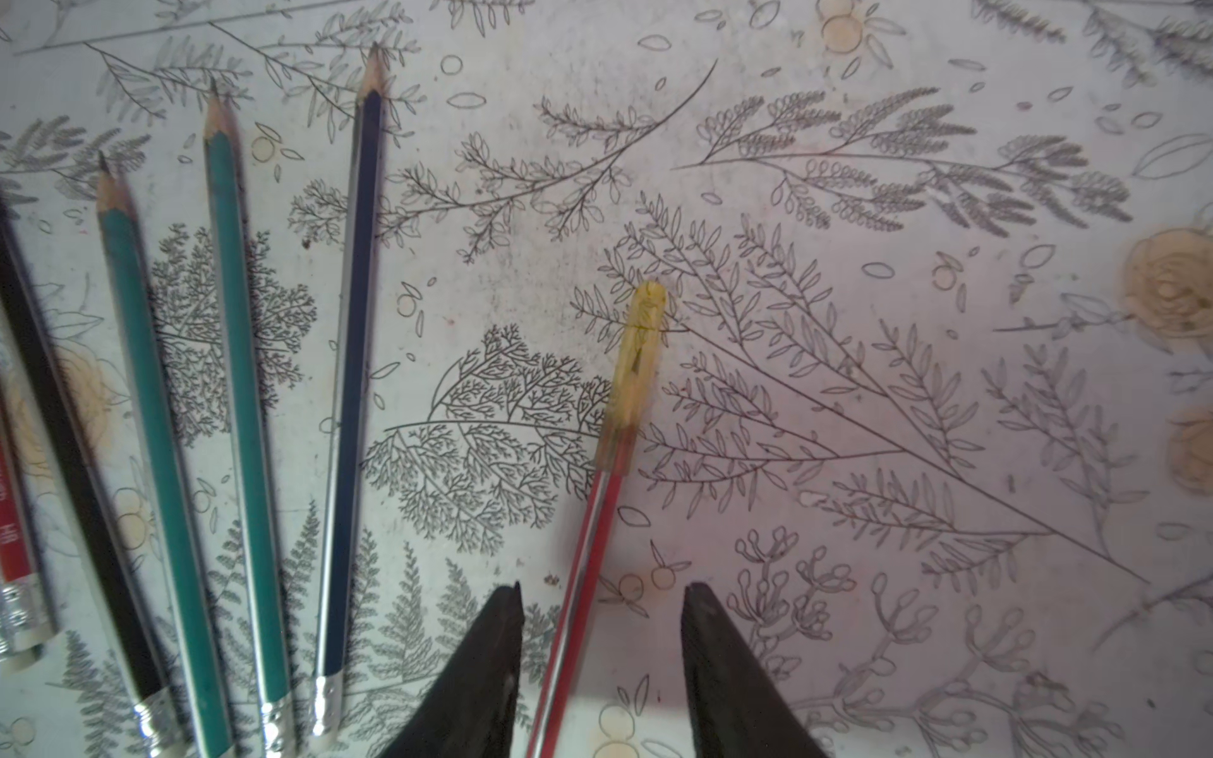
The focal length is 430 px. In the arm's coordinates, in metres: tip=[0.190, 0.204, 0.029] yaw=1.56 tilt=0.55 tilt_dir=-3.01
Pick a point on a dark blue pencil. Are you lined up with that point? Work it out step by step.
Dark blue pencil: at (368, 119)
Going straight down, the gripper lands at: (608, 578)
Error right in the picture ≈ -0.068 m
Error up in the picture ≈ 0.119 m
Picture right, in the arm's axes = (cos(yaw), sin(yaw)) = (cos(1.56), sin(1.56)) = (0.011, 1.000)
Picture up, in the arm's axes = (-sin(yaw), cos(yaw)) = (-1.000, 0.011)
Move = error right × picture right + error up × picture up = -0.068 × (0.011, 1.000) + 0.119 × (-1.000, 0.011) = (-0.120, -0.067) m
Target = tip + move = (0.190, 0.204) + (-0.120, -0.067) = (0.070, 0.137) m
Length of the move = √((-0.120)² + (-0.067)²) = 0.137 m
Lined up (within 0.02 m)? 0.137 ≥ 0.02, so no
